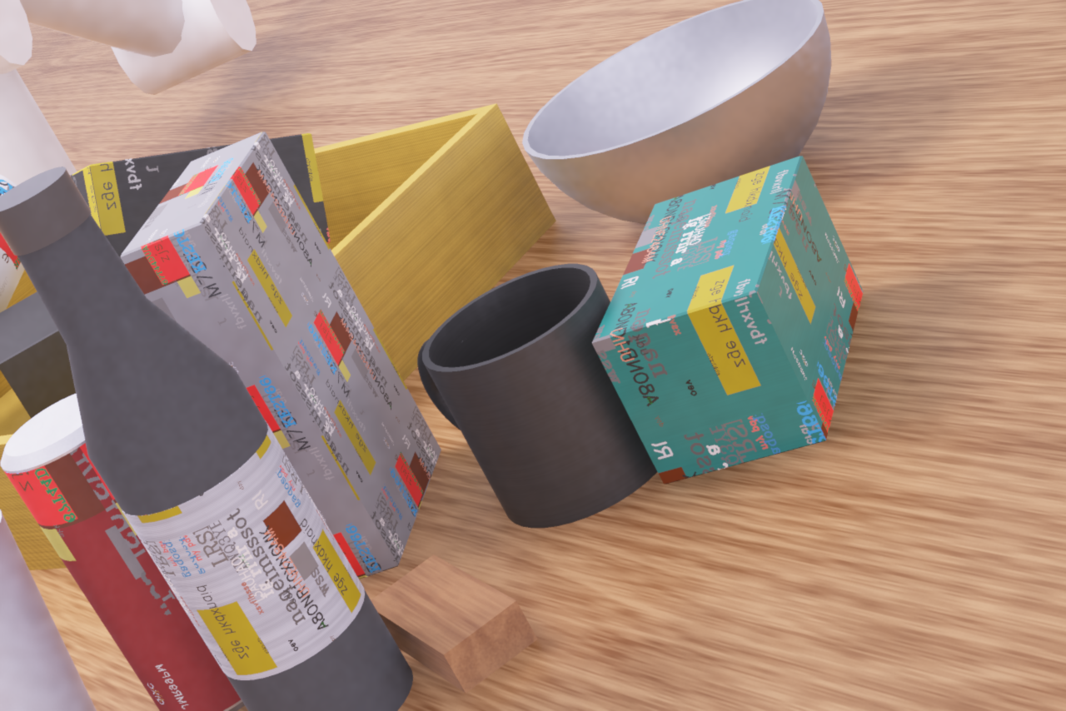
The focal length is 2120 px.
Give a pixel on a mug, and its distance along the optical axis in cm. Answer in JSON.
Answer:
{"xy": [537, 397], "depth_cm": 82.8}

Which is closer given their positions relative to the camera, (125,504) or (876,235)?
(125,504)

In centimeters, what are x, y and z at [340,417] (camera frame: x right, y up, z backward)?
(-8.0, -2.6, -88.3)

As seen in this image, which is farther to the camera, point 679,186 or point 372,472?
point 679,186

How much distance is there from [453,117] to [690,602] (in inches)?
18.51

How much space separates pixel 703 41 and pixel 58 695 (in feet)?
1.706

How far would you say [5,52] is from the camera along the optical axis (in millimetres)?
1451

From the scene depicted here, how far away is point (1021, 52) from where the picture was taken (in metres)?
1.076

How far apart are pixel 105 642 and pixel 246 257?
21.3cm

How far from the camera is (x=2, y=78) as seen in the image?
1472 millimetres

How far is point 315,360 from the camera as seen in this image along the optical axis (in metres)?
0.880

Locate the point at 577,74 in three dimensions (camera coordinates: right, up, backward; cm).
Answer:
(3.0, 18.6, -140.6)

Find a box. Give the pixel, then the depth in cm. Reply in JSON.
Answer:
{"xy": [732, 323], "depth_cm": 79.8}

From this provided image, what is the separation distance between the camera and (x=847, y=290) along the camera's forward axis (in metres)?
0.893

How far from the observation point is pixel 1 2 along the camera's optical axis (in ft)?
4.838

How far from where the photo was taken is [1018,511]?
0.712 m

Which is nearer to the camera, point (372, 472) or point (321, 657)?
point (321, 657)

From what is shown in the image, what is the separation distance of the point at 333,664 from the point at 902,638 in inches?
8.30

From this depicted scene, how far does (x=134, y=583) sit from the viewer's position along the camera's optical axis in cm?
81.2
